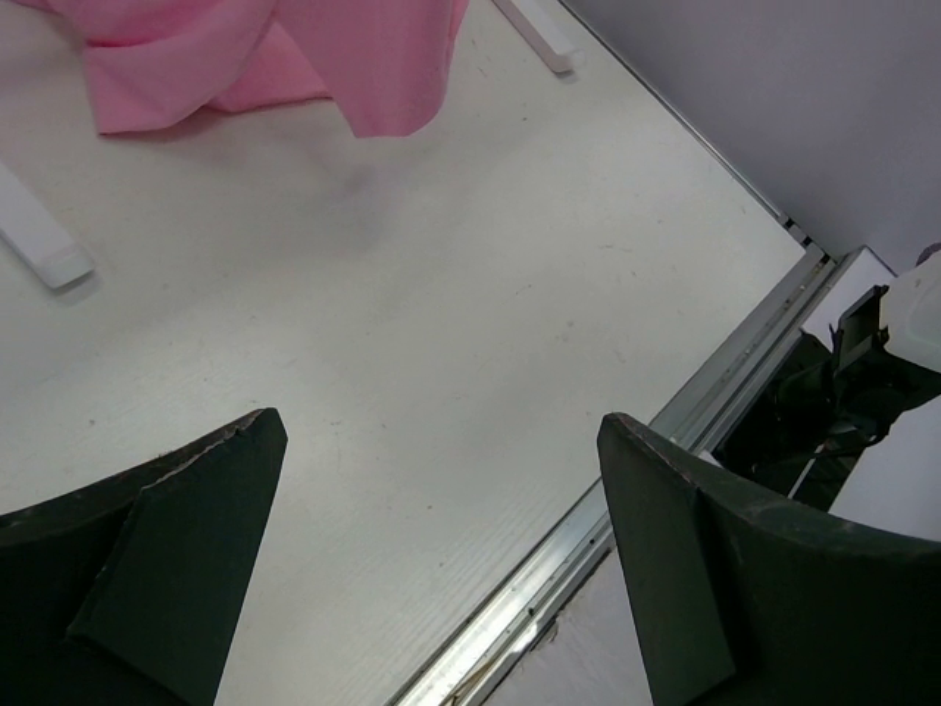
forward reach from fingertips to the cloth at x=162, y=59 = 332mm.
